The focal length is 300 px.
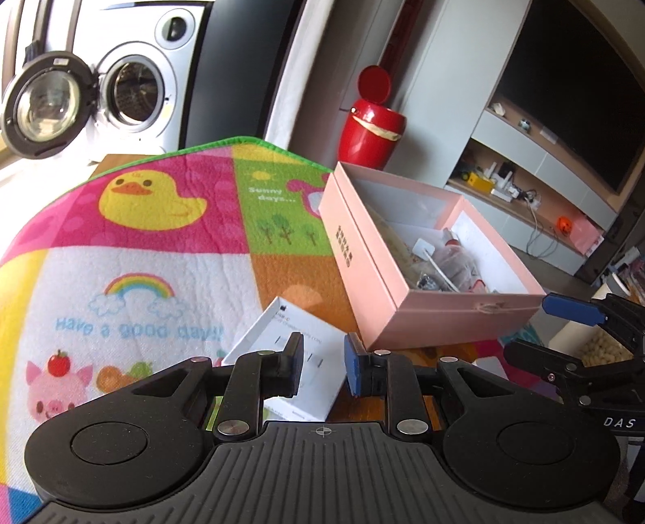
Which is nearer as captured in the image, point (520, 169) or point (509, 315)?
point (509, 315)

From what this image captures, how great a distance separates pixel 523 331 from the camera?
12.13 inches

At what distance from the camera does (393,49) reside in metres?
1.38

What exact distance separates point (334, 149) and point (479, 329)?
1.33 m

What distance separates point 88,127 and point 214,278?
1509 mm

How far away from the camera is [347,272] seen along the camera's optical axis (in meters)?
0.27

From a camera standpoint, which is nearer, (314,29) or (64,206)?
(64,206)

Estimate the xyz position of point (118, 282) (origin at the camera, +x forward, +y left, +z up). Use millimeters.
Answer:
(195, 156, -15)

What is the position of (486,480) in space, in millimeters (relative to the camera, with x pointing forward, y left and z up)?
(40, -31, -41)

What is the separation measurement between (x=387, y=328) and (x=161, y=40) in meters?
1.34

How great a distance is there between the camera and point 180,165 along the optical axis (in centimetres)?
34.8

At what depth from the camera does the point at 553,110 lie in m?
1.35

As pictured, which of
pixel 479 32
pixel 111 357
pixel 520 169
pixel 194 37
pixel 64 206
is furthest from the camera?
pixel 520 169

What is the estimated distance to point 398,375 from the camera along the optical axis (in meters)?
0.08

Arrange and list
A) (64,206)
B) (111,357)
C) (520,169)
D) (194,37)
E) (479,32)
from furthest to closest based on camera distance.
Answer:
(520,169) > (479,32) > (194,37) > (64,206) > (111,357)

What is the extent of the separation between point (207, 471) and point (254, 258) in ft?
0.76

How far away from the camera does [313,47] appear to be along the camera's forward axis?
925 mm

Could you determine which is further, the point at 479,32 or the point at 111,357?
the point at 479,32

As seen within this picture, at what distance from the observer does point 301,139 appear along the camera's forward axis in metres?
1.39

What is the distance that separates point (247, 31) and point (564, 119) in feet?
6.45

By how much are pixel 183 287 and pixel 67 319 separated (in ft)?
0.32

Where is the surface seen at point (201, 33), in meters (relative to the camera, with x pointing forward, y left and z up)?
(0.859, 0.468, 0.889)

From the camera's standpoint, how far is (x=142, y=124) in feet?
3.59
